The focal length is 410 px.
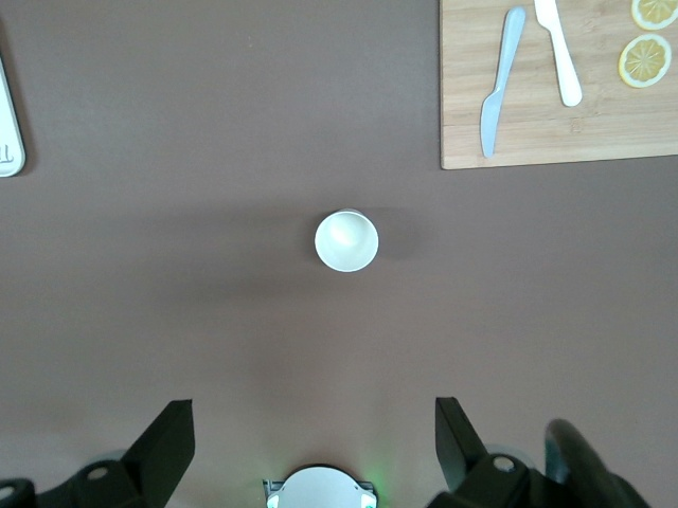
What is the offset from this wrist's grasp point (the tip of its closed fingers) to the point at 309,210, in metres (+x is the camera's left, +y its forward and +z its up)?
(0.033, 0.407, 0.123)

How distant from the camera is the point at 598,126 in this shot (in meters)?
0.518

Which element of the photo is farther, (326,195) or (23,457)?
(23,457)

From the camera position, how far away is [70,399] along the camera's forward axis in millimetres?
670

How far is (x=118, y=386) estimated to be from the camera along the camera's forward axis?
65.9 centimetres

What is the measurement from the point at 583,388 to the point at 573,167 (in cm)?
34.1

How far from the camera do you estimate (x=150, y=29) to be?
0.515m

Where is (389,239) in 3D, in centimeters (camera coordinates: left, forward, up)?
(-6.7, 57.7, 2.2)

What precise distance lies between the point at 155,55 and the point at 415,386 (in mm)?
594

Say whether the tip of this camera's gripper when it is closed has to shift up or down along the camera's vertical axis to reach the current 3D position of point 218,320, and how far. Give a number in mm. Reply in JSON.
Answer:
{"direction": "down", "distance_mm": 38}

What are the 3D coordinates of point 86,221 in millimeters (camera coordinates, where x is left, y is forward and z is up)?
(369, 588, 49)

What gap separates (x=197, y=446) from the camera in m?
0.684

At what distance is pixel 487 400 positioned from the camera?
63.9 cm

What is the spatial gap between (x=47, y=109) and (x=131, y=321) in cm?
31.8

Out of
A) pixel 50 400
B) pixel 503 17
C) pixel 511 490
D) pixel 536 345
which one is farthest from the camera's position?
pixel 50 400

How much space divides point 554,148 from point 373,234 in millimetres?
260

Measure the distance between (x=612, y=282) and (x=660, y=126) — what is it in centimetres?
21.2

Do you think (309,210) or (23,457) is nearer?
(309,210)

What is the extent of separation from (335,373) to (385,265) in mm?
190

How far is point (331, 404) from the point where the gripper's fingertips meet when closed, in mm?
520

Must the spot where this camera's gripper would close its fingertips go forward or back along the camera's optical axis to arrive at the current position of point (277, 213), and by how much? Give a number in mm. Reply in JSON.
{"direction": "forward", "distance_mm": 409}

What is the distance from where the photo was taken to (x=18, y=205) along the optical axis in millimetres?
586

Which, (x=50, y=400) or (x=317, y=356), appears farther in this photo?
(x=50, y=400)

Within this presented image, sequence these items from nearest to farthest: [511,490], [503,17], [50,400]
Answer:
[511,490], [503,17], [50,400]

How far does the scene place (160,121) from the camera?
1.788 feet

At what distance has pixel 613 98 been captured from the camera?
509 mm

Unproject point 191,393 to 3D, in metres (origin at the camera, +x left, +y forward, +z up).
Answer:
(0.242, 0.657, -0.222)
